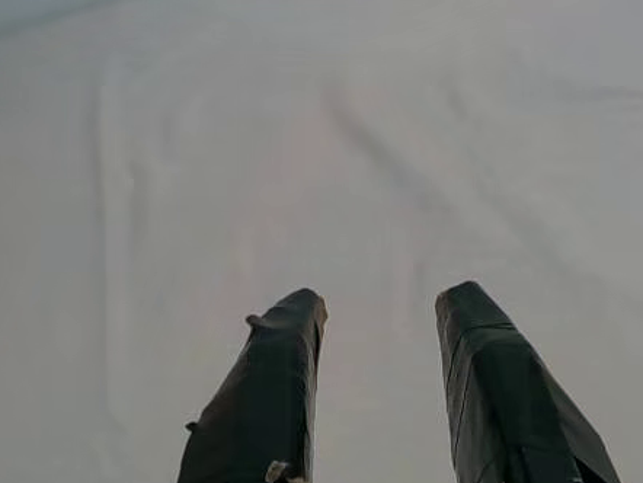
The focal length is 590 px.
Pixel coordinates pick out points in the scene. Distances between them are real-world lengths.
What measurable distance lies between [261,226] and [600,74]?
24.1 centimetres

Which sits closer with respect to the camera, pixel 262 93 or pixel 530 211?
pixel 530 211

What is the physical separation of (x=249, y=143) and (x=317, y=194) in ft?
0.308

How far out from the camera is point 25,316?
0.363 meters

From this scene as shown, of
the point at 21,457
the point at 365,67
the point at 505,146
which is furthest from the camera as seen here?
the point at 365,67

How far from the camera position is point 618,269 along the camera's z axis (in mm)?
269

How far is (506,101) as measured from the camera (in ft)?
1.270

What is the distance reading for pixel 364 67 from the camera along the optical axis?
0.469m

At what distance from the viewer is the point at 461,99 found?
0.402m

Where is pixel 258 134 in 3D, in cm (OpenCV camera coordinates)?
(-4.7, -7.9, 44.0)

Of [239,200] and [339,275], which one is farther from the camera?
[239,200]

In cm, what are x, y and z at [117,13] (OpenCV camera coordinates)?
(-26.6, -29.5, 76.2)

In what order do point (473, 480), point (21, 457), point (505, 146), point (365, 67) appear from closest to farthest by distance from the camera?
point (473, 480) < point (21, 457) < point (505, 146) < point (365, 67)

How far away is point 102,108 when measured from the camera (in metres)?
0.546

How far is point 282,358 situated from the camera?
75 mm

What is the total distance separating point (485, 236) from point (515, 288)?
3.8 cm

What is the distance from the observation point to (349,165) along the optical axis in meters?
0.382

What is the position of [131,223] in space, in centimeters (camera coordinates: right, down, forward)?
(-13.0, -1.2, 40.3)

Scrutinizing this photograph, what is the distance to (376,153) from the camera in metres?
0.383

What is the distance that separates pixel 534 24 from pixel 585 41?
0.162 ft

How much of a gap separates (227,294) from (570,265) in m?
0.177

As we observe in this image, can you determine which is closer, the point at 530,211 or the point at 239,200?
the point at 530,211

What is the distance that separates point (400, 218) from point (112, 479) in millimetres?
195
